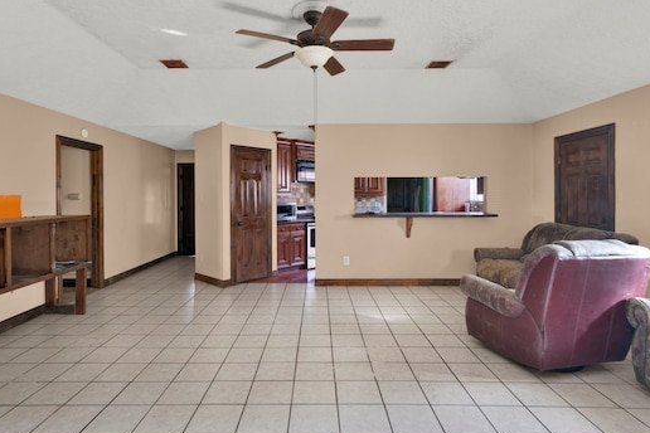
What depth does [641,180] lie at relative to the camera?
3260 millimetres

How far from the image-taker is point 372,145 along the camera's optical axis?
15.7 feet

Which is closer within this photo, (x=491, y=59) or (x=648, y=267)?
(x=648, y=267)

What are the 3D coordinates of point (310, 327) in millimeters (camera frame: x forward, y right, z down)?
(3368, -147, 1048)

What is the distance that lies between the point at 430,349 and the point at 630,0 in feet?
9.37

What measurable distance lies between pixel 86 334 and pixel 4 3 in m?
2.71

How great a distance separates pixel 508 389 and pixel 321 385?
3.93 ft

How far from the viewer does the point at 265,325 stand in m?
3.42

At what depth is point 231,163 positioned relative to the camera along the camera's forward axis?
4773 mm

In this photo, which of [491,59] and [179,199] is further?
[179,199]

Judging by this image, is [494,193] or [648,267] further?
[494,193]

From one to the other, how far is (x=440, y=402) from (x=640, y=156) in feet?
9.60

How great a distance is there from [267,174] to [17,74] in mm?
3043

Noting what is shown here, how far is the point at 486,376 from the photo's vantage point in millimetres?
2515

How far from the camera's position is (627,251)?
2.38m

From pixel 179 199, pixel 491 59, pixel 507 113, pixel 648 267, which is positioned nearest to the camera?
pixel 648 267

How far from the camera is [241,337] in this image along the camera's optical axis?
10.2 ft

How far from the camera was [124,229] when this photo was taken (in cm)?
515

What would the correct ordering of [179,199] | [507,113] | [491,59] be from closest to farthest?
[491,59] → [507,113] → [179,199]

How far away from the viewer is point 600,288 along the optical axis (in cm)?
241

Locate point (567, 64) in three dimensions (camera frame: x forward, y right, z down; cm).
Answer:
(327, 226, -143)

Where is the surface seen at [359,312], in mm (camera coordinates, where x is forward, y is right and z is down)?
(3814, 361, 1021)

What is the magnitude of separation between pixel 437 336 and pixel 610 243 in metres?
1.48
